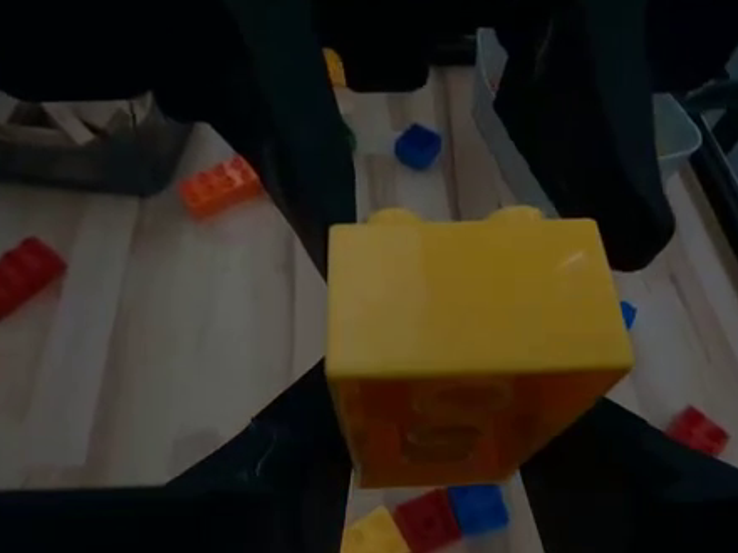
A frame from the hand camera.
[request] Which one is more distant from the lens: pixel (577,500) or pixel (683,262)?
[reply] Pixel (683,262)
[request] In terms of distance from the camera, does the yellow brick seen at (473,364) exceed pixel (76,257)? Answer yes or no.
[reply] No
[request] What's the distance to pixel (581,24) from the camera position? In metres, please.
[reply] Approximately 0.094 m
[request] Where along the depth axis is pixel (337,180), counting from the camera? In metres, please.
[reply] Approximately 0.077 m
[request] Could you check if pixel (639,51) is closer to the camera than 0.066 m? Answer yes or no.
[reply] No
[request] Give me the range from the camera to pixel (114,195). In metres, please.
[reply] Approximately 0.492 m
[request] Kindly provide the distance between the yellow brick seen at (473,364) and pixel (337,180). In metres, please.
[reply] Approximately 0.035 m
